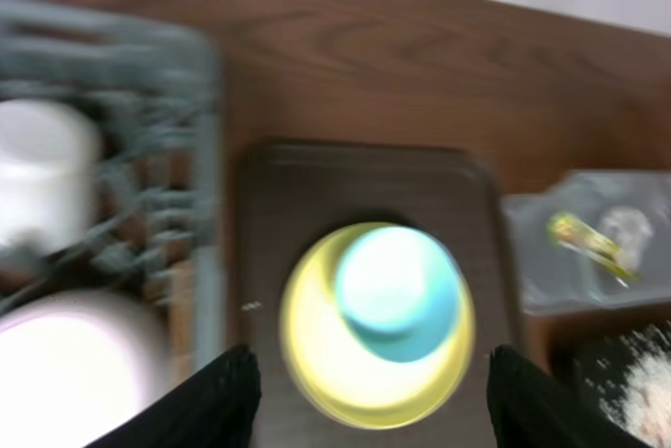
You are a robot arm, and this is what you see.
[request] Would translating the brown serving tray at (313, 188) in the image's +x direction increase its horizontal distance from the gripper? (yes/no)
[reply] no
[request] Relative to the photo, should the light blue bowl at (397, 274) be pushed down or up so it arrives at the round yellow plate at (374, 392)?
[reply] down
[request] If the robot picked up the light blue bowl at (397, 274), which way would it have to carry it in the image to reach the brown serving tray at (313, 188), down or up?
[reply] up
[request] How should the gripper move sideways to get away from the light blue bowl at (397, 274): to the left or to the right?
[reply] left
